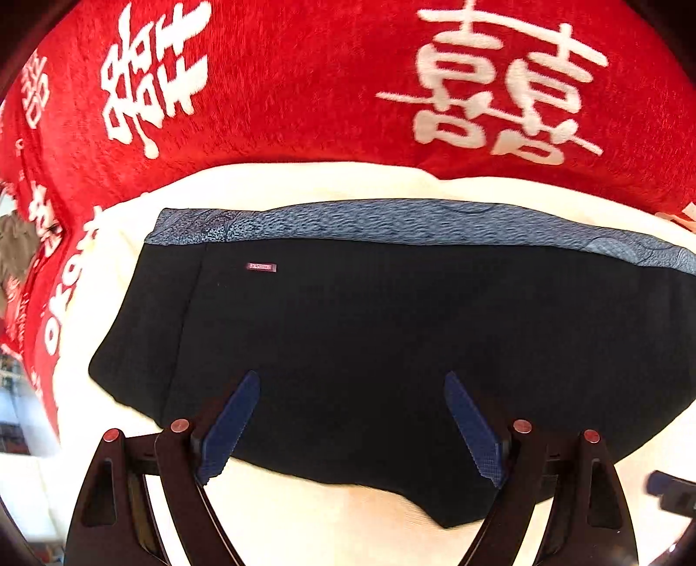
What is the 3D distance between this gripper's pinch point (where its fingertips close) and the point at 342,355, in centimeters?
4.9

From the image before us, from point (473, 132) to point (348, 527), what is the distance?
32.3 cm

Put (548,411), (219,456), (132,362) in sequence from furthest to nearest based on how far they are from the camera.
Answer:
(132,362) → (548,411) → (219,456)

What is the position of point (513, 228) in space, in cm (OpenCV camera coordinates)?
(13.0, -5.4, 18.0)

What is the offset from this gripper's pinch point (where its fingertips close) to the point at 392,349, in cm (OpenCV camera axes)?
(2.8, 0.1, 4.5)

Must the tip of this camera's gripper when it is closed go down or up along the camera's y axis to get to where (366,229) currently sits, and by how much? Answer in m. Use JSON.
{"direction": "up", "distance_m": 0.084}

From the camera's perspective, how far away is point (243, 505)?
15.2 cm

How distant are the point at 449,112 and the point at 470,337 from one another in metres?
0.18

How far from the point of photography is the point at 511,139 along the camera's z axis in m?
0.17

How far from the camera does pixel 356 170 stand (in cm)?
24.2

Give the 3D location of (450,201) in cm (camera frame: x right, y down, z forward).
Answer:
(7.7, -7.3, 18.7)

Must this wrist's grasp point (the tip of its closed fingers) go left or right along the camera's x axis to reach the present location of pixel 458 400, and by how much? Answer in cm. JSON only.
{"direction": "right", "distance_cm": 4.5}

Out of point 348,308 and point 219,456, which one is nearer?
point 219,456

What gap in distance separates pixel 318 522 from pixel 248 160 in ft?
1.12

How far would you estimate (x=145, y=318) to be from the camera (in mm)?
195

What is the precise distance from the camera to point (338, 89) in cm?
17.5

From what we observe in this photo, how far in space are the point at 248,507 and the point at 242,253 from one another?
21.1 cm

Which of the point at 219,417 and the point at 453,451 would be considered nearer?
the point at 219,417

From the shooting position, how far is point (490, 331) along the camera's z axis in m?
0.16

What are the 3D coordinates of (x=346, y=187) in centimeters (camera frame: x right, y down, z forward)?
(-0.3, -10.3, 24.0)

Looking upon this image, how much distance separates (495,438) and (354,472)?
4.39 inches

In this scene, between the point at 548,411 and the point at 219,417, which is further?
the point at 548,411

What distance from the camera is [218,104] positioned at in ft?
0.60

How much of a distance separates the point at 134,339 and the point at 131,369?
29 mm

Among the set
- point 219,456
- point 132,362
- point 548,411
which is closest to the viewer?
point 219,456

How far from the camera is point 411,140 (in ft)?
0.68

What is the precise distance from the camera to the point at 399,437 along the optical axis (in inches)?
5.91
